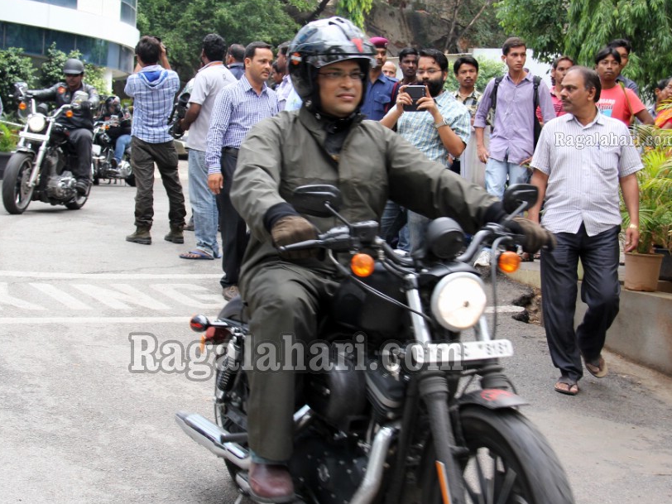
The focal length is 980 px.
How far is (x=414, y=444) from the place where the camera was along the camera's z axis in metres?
3.14

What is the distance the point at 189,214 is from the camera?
13712mm

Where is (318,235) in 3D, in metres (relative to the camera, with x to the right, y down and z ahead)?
(-0.06, -0.05, 3.25)

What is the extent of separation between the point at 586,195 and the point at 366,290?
322 cm

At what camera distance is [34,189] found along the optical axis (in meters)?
12.3

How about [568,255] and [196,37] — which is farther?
[196,37]

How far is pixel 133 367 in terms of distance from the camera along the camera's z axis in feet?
19.4

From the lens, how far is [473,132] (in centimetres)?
1160

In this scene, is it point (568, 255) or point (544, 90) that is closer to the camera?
point (568, 255)

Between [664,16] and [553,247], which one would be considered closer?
[553,247]

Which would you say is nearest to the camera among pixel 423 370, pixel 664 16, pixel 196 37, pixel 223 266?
pixel 423 370

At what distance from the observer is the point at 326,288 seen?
350 centimetres

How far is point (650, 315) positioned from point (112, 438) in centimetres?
400

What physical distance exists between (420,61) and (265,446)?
4.74 metres

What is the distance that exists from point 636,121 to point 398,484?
6480 mm

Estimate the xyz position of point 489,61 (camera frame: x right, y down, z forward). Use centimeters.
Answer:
(678, -843, 4374)

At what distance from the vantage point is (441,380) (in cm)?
300

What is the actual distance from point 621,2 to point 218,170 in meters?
13.6

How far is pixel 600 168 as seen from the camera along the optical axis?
608 centimetres

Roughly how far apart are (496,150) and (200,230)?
3.03 meters

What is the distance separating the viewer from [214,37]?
31.8 ft

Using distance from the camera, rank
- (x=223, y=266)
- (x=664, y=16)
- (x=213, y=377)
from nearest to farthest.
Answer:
(x=213, y=377) → (x=223, y=266) → (x=664, y=16)

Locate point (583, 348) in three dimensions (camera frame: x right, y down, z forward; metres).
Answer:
(1.59, 0.62, 6.45)
